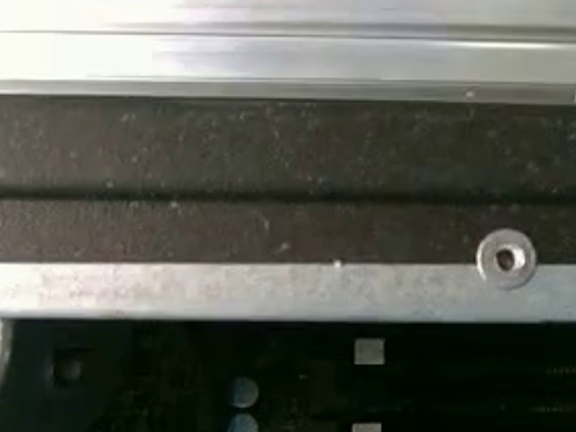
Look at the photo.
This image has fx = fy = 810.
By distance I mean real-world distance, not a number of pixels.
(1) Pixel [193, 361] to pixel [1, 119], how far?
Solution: approximately 15.2 cm
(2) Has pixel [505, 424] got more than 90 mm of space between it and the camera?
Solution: yes
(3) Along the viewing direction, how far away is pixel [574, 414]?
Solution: approximately 20.6 cm
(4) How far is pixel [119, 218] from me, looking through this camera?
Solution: approximately 6.8 cm
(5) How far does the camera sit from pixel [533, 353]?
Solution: approximately 21.0 cm
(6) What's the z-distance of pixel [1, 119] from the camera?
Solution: approximately 6.9 cm
